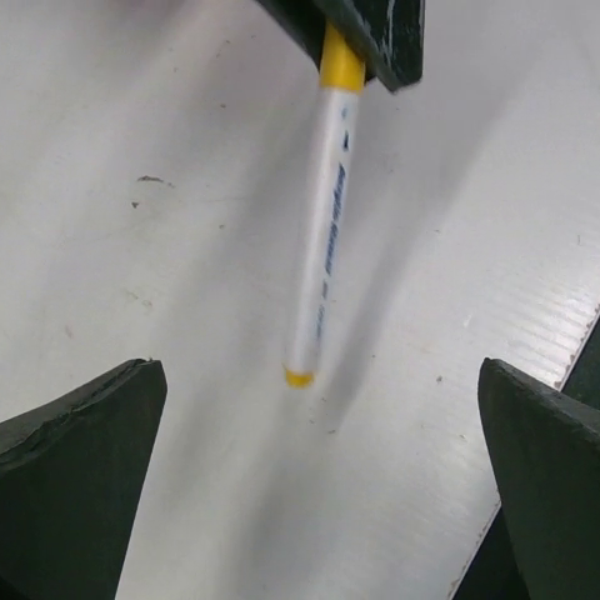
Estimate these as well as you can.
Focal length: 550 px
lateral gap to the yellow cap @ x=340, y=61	0.6cm to the right
